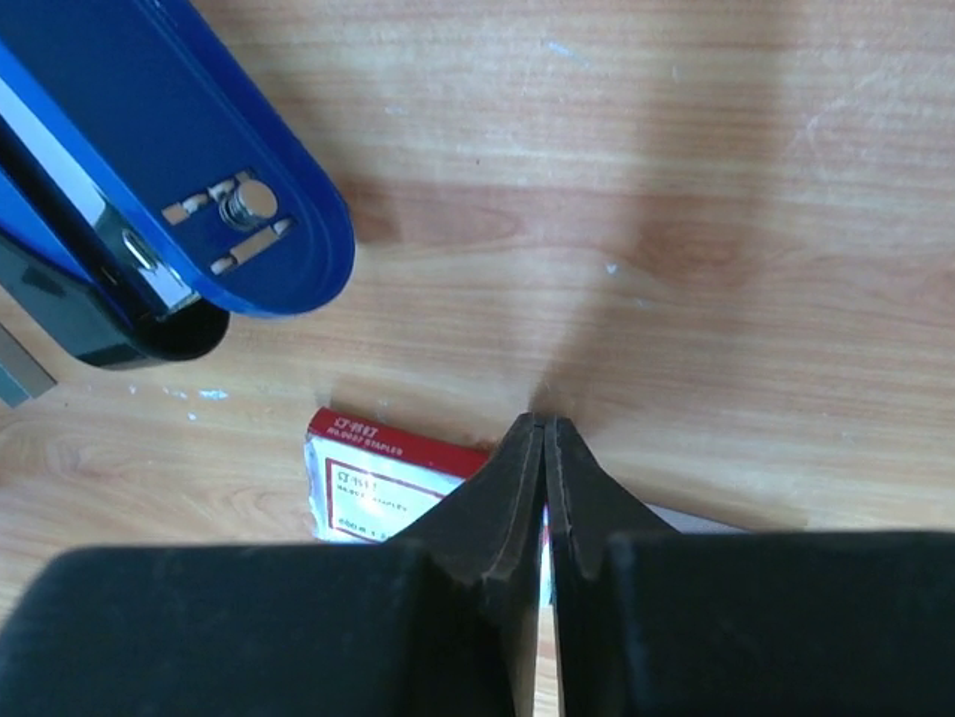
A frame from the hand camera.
What distance lies between the dark blue stapler seen at x=127, y=185 and the tips of the gripper? 9.0cm away.
